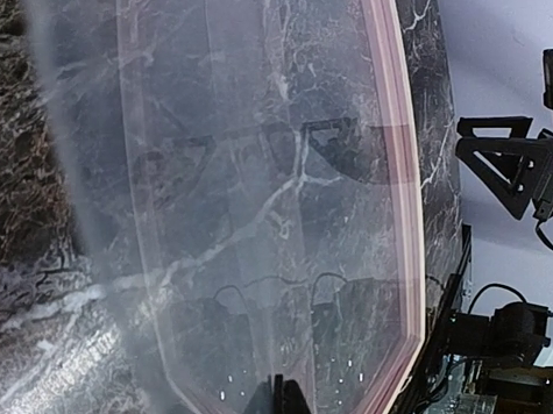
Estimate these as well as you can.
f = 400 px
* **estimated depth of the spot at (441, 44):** 45 cm
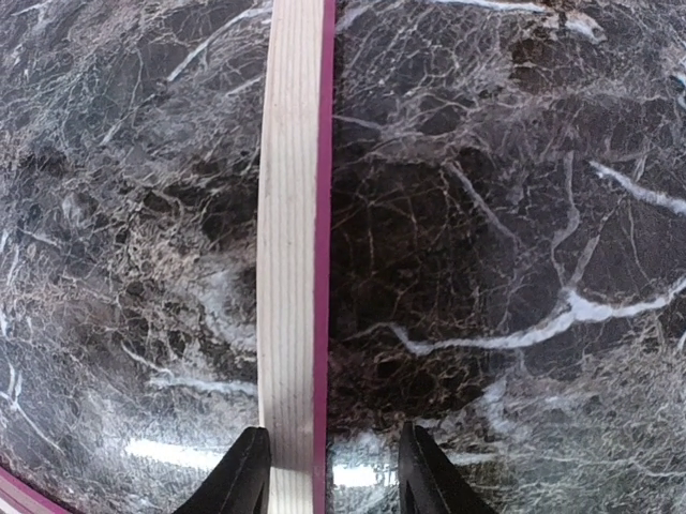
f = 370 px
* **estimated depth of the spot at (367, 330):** 11 cm
